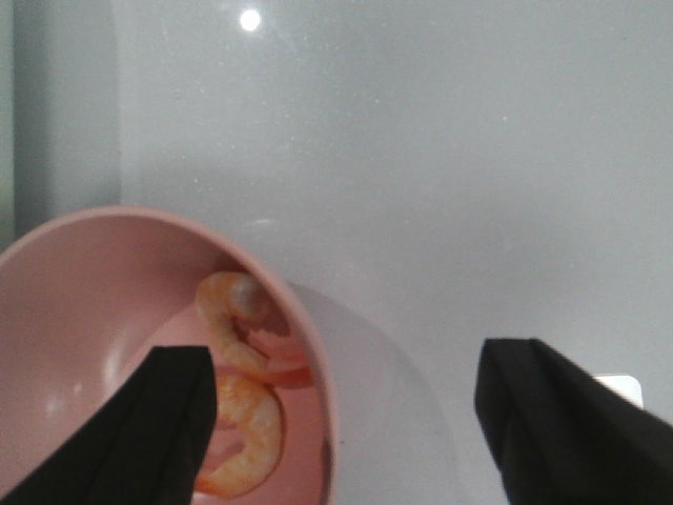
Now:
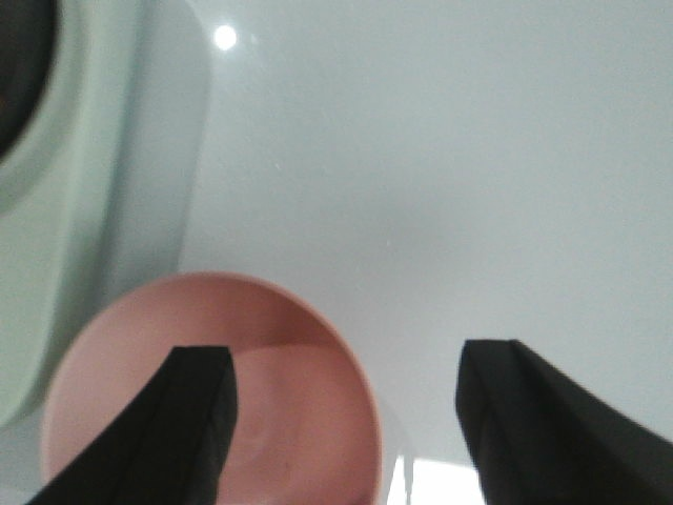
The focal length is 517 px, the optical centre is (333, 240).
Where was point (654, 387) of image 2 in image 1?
out of view
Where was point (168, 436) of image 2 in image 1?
on the gripper
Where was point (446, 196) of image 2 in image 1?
[411, 80]
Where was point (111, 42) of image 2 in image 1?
out of view
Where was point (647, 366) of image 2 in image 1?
out of view
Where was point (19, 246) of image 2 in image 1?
out of view
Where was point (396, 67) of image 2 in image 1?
out of view
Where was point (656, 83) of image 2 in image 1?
out of view
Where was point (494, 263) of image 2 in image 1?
[494, 150]
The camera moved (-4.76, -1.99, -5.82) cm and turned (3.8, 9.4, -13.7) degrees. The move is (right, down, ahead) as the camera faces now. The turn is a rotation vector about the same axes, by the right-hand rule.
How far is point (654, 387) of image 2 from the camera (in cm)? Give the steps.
Match in image 1: out of view, so can't triangulate
Depth ~ 24.5 cm
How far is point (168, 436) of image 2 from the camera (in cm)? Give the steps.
Match in image 1: it moves with the camera, so can't triangulate
Depth ~ 8.1 cm
